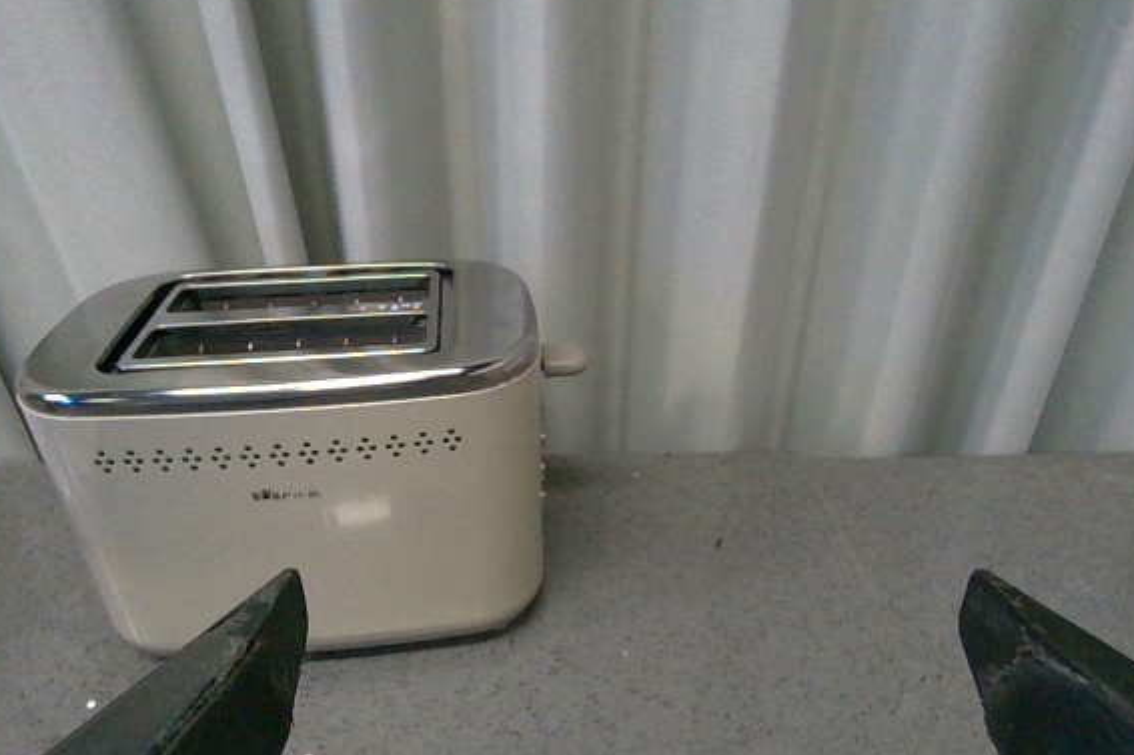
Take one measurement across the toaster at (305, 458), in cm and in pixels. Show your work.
True size ≈ 23.3 cm
Endpoints: (48, 469), (540, 449)
Size in pixels = √((540 − 48)² + (469 − 449)²) = 492 px
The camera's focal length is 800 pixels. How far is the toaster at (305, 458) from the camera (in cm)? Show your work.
Distance = focal length × true size / size in pixels = 800 × 23.3 / 492 = 37.9 cm
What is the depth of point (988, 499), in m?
0.577
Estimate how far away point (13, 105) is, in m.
0.488
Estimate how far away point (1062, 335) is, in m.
0.597
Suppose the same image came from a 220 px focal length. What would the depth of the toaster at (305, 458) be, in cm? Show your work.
Distance = focal length × true size / size in pixels = 220 × 23.3 / 492 = 10.4 cm
